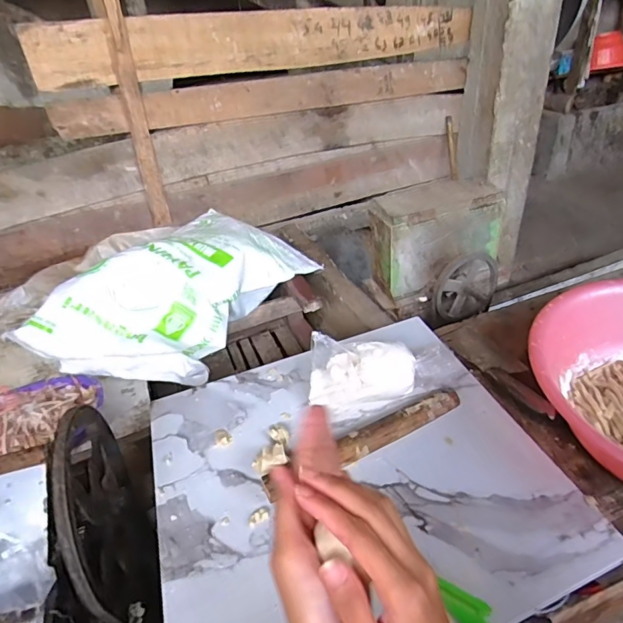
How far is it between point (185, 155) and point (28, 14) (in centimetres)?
124.1

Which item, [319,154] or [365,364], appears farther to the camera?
[319,154]

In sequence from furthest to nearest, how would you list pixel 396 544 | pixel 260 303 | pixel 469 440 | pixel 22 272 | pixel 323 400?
pixel 22 272, pixel 260 303, pixel 323 400, pixel 469 440, pixel 396 544

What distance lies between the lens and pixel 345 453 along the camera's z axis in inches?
24.12

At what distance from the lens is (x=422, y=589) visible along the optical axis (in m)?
0.25

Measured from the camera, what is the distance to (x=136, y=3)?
2207mm

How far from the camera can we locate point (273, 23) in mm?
1509

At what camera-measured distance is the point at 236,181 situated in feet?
5.62

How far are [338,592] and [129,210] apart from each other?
1580 millimetres

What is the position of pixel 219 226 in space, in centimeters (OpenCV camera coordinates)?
(-25.5, -24.1, 134.0)

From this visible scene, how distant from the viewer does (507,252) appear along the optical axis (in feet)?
7.18

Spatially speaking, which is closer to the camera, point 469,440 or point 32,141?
point 469,440

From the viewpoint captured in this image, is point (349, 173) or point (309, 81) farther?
point (349, 173)

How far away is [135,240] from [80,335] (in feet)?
1.94

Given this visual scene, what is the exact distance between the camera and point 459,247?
1.21m

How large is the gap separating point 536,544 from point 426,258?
79.3 centimetres

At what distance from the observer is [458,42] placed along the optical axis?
1821mm

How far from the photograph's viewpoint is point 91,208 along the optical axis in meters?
1.57

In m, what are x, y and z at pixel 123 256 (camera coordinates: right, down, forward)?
(-0.456, -0.136, 1.190)

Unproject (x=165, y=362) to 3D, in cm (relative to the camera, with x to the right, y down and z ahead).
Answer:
(-31.8, 11.3, 106.3)

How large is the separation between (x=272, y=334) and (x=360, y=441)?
2.975 ft

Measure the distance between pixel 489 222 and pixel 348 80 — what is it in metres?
0.85

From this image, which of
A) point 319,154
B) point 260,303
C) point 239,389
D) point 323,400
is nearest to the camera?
point 323,400
